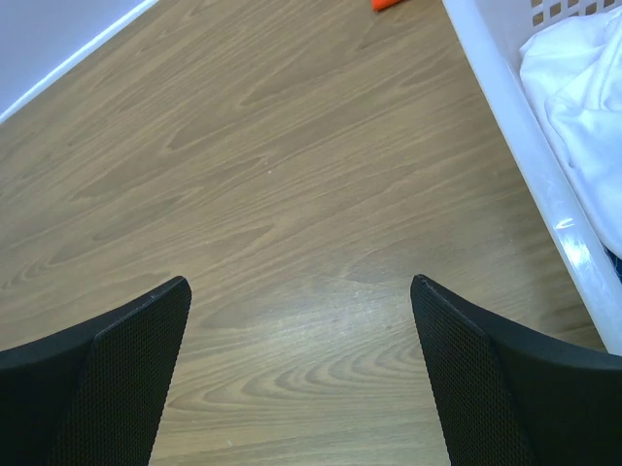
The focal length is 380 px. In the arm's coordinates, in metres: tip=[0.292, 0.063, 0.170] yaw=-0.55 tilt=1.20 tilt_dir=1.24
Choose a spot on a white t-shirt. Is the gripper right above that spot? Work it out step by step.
White t-shirt: pixel (580, 108)
Where the gripper would land: (406, 311)
Gap right in the picture ~ 0.118 m
Gap up in the picture ~ 0.095 m
Picture right, in the arm's axes = (cos(yaw), sin(yaw)) = (cos(-0.55), sin(-0.55)) = (0.853, -0.523)
Picture up, in the arm's axes = (-sin(yaw), cos(yaw)) = (0.523, 0.853)
Move = gap right * picture right + gap up * picture up = 0.118 * (0.853, -0.523) + 0.095 * (0.523, 0.853) = (0.150, 0.019) m
Goal = tip + move = (0.292, 0.063) + (0.150, 0.019) = (0.442, 0.082) m
Distance to move = sqrt(0.150**2 + 0.019**2) = 0.151 m
Lined up (within 0.02 m)? 0.151 >= 0.02, so no
